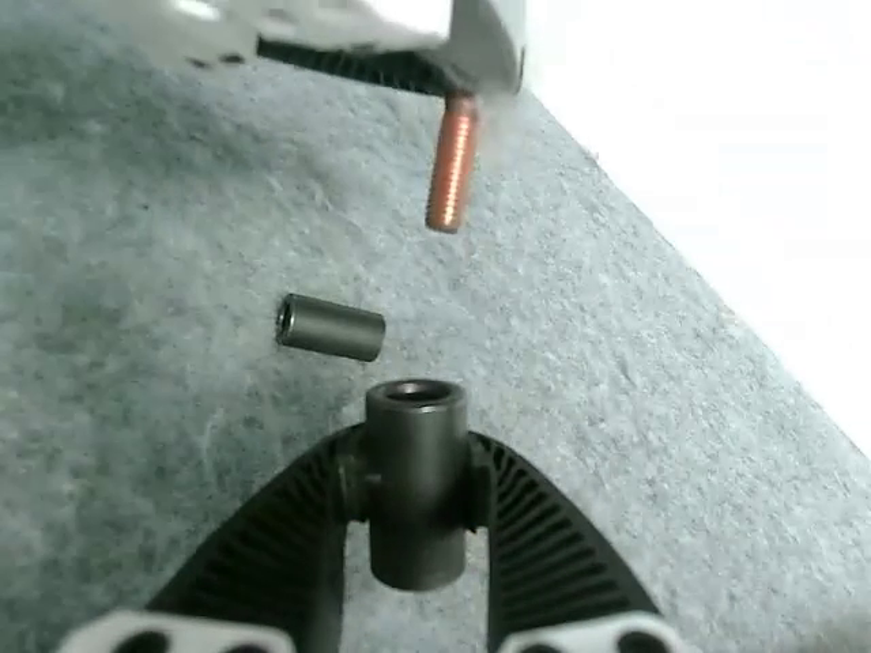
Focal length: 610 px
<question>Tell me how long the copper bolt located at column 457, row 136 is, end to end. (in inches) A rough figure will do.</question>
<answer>About 1 inch.</answer>
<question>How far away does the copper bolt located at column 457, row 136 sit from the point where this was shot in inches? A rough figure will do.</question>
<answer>About 5 inches.</answer>
